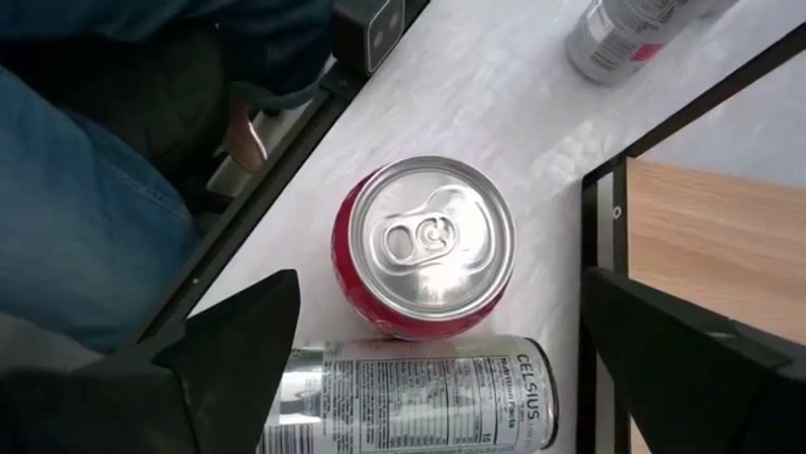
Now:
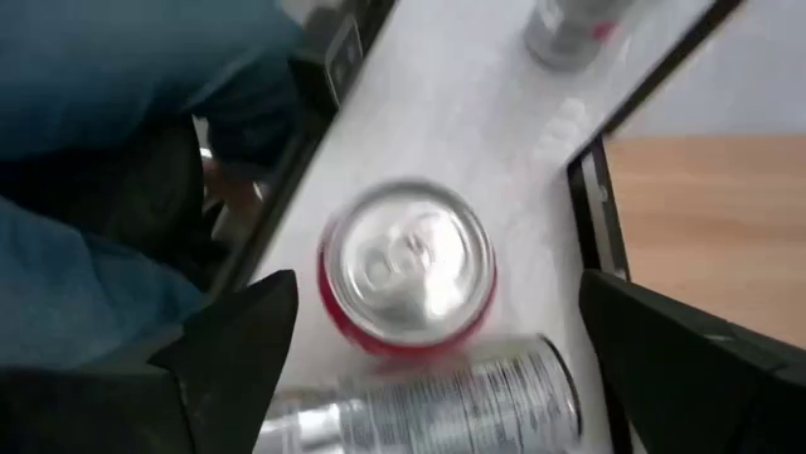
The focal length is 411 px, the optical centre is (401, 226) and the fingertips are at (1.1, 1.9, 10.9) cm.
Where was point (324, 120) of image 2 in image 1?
[353, 86]
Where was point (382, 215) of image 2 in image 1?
[412, 185]
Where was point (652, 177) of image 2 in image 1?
[667, 205]
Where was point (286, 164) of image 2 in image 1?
[304, 121]
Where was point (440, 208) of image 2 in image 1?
[471, 191]
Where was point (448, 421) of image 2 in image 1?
[430, 406]
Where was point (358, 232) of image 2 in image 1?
[385, 198]
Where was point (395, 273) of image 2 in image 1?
[417, 247]
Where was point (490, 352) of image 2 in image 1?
[479, 345]
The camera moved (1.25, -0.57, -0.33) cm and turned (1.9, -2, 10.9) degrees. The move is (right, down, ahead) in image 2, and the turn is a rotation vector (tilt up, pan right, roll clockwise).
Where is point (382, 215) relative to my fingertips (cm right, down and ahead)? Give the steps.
In image 1: (412, 185)
Lens distortion: small
With the camera's turn undone = (412, 185) rotated by (-1.9, 2, -10.9) degrees = (420, 196)
Shift in x = 420 - 382 = 38 px
Pixels from centre = 420 - 401 = 19 px
Depth = (focal length * move right - pixels from centre * move ahead) / shift = (411 * 1.25 - 19 * (-0.33)) / 38 = (513.75 - (-6.27)) / 38 = 520.02 / 38 = 13.7 cm
Right of the camera = (x - centre x) * depth / focal length = (382 - 401) * 13.7 / 411 = -0.6 cm
Down from the camera = (y - centre y) * depth / focal length = (215 - 226) * 13.7 / 411 = -0.4 cm
Offset = (right, down, depth) - fingertips = (-0.6, -0.4, 13.7) - (1.1, 1.9, 10.9) = (-1.7, -2.3, 2.8) cm
Between the fingers? no
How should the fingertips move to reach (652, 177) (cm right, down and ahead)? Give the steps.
In image 1: (667, 205)
Lens distortion: small
With the camera's turn undone = (667, 205) rotated by (-1.9, 2, -10.9) degrees = (679, 166)
Shift in x = 679 - 652 = 27 px
Pixels from centre = 679 - 401 = 278 px
Depth = (focal length * move right - pixels from centre * move ahead) / shift = (411 * 1.25 - 278 * (-0.33)) / 27 = (513.75 - (-91.74)) / 27 = 605.49 / 27 = 22.4 cm
Right of the camera = (x - centre x) * depth / focal length = (652 - 401) * 22.4 / 411 = 13.7 cm
Down from the camera = (y - centre y) * depth / focal length = (177 - 226) * 22.4 / 411 = -2.7 cm
Offset = (right, down, depth) - fingertips = (13.7, -2.7, 22.4) - (1.1, 1.9, 10.9) = (12.6, -4.6, 11.5) cm
Between the fingers? no
